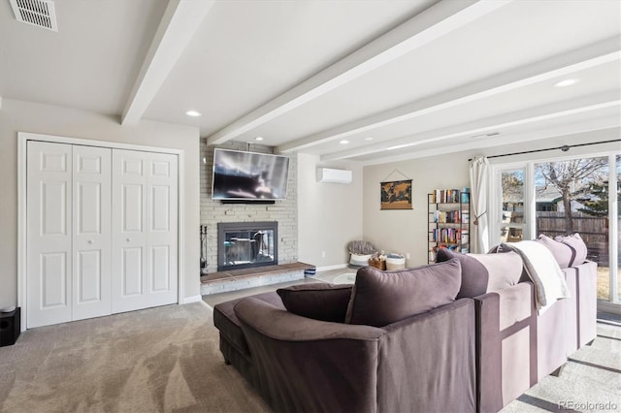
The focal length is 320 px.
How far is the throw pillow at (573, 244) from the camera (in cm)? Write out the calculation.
Endpoints: (559, 235), (576, 266)
True span ≈ 30.7 cm
Span in the image = sqrt((576 - 559)^2 + (266 - 235)^2) = 35 px
Distance from the camera = focal length * true span / span in the image = 320 * 30.7 / 35 = 280.7 cm
